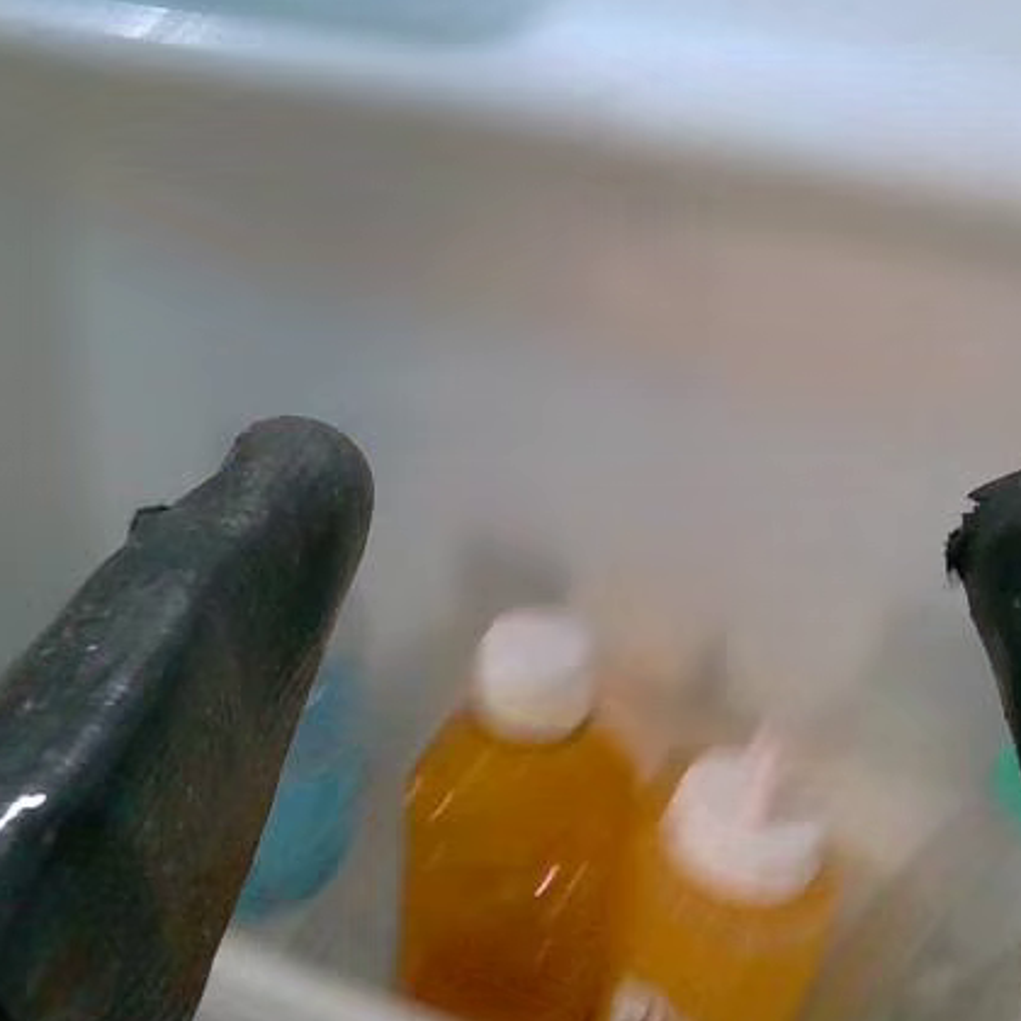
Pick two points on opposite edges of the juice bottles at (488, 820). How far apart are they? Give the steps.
Physical span ≈ 5.9 cm
Opposite edges: (404, 807), (634, 845)
Apparent span = √((634 − 404)² + (845 − 807)²) = 233 px
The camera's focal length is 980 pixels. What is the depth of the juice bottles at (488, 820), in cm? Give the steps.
Depth = focal length × physical span / apparent span = 980 × 5.9 / 233 = 24.8 cm
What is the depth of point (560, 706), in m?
0.24
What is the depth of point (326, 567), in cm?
8.8
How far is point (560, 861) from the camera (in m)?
0.24
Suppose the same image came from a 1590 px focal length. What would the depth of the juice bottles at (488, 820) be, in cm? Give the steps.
Depth = focal length × physical span / apparent span = 1590 × 5.9 / 233 = 40.3 cm
